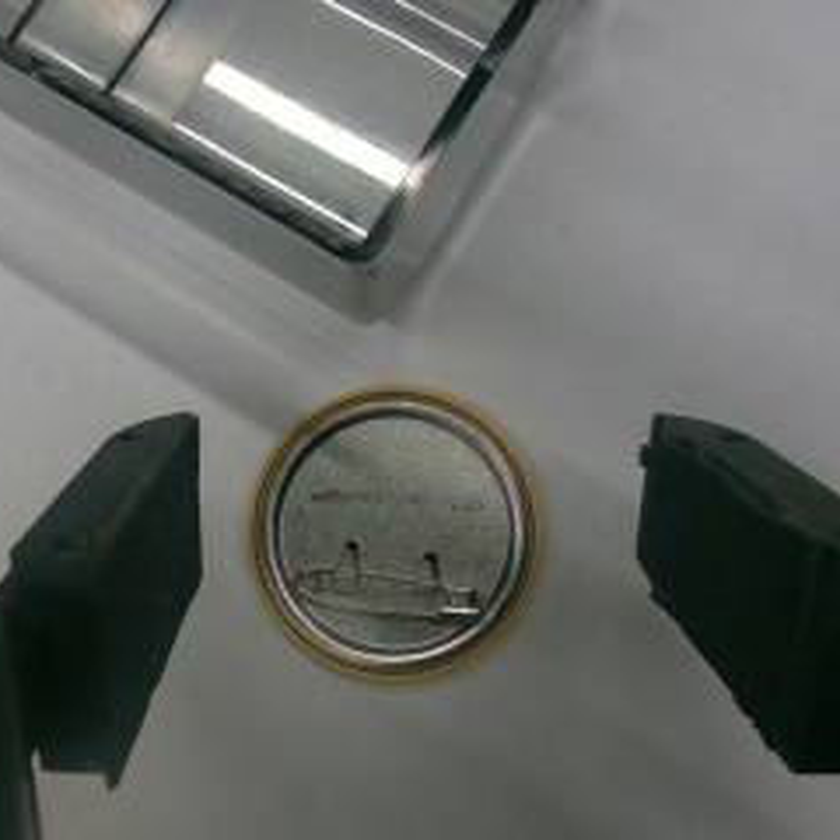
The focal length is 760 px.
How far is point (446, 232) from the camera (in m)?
0.123
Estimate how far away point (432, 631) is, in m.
0.115
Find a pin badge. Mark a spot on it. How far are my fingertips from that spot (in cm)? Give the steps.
Where the fingertips would meet: pixel (412, 463), depth ≈ 11.2 cm
Pin badge: pixel (397, 526), depth ≈ 11.8 cm
Forward = object depth - fingertip depth = 11.8 - 11.2 = 0.6 cm
Right of the fingertips ≈ -0.2 cm
Down from the fingertips ≈ 1.0 cm
Straight-line distance = √(forward² + right² + down²) = √(0.6² + (-0.2)² + 1.0²) = 1.2 cm
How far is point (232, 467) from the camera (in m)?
0.121
